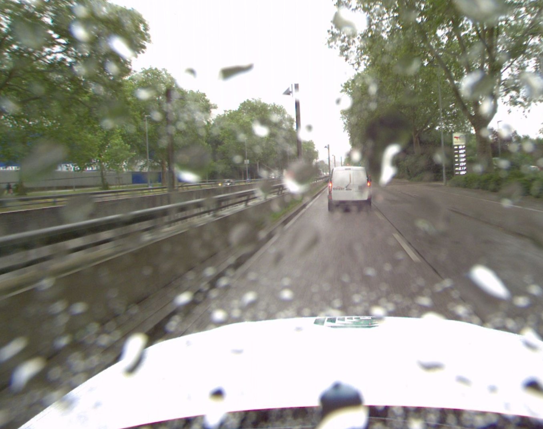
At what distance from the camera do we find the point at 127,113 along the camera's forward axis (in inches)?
1459

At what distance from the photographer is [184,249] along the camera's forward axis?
5.82 metres

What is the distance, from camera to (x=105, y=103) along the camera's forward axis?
121 ft

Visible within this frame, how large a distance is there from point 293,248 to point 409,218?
18.9ft

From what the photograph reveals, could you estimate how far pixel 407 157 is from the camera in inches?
1919

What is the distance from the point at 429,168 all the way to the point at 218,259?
3913 centimetres

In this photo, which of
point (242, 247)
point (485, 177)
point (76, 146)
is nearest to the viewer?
point (242, 247)

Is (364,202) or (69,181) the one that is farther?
(69,181)

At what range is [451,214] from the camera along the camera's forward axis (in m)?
12.7

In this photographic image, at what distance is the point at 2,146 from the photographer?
48.9 metres

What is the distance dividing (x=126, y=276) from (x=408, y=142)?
165 ft

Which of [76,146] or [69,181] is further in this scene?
[69,181]

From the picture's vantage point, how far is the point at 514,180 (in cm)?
1756

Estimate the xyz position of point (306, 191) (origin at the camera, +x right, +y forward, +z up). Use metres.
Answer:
(2.28, 23.49, 1.42)

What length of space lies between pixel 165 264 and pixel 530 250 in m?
6.47

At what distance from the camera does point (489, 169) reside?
2395 cm

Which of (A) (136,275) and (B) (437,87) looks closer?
(A) (136,275)

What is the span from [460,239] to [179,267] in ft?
19.8

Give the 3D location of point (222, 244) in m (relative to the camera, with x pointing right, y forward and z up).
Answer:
(-0.82, 7.61, -0.52)

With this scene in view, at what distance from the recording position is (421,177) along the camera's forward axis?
138 feet

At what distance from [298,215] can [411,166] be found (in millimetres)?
35976

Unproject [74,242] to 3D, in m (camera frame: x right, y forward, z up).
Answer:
(-7.04, 16.21, -0.91)

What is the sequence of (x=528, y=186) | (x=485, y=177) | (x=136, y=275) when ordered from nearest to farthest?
(x=136, y=275)
(x=528, y=186)
(x=485, y=177)
